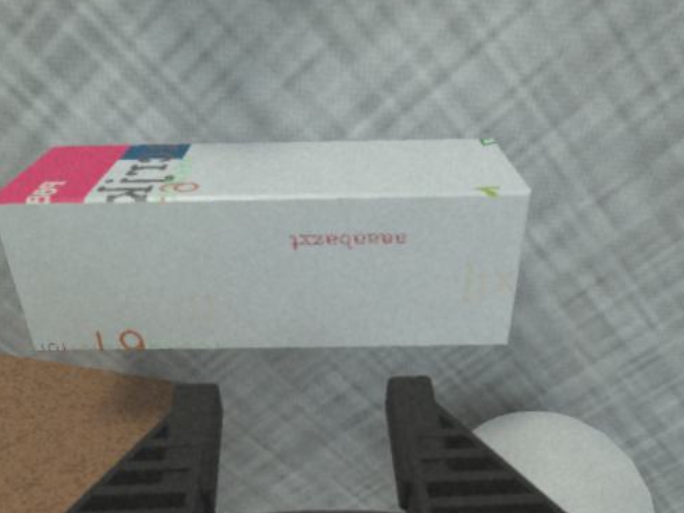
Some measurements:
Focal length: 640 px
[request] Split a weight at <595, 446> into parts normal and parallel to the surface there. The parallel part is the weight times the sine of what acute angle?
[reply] 89°
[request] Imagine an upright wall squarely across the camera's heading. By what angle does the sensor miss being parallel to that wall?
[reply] 64°
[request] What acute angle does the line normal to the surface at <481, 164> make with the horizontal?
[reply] 0°
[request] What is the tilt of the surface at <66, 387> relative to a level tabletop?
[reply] 90°
